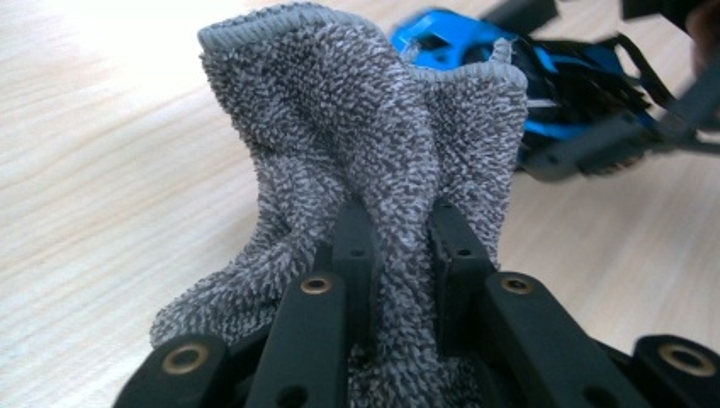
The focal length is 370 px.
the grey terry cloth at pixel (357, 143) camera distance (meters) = 0.10
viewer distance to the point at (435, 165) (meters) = 0.10
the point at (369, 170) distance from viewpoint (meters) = 0.10
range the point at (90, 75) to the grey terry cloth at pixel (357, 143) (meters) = 0.18
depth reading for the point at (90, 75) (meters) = 0.19
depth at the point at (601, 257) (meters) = 0.22
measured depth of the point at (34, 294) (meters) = 0.14
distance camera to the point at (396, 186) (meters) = 0.09
